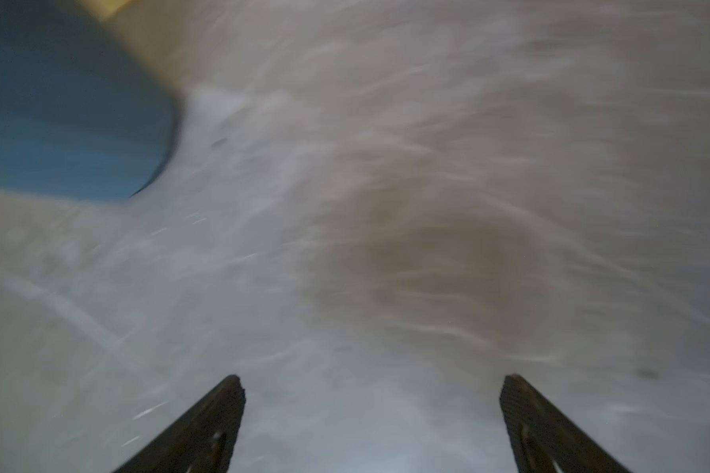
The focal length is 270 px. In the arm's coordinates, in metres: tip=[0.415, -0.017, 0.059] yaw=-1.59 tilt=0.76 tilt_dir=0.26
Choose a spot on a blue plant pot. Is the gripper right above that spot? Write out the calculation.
Blue plant pot: at (68, 115)
Where the gripper would land: (392, 365)
Error right in the picture ≈ -0.150 m
Error up in the picture ≈ 0.115 m
Picture right, in the arm's axes = (cos(yaw), sin(yaw)) = (cos(-1.59), sin(-1.59)) = (-0.019, -1.000)
Picture up, in the arm's axes = (-sin(yaw), cos(yaw)) = (1.000, -0.019)
Move = error right * picture right + error up * picture up = -0.150 * (-0.019, -1.000) + 0.115 * (1.000, -0.019) = (0.118, 0.148) m
Target = tip + move = (0.415, -0.017) + (0.118, 0.148) = (0.533, 0.131) m
Length of the move = sqrt(0.118^2 + 0.148^2) = 0.189 m
Lined up (within 0.02 m)? 0.189 >= 0.02, so no
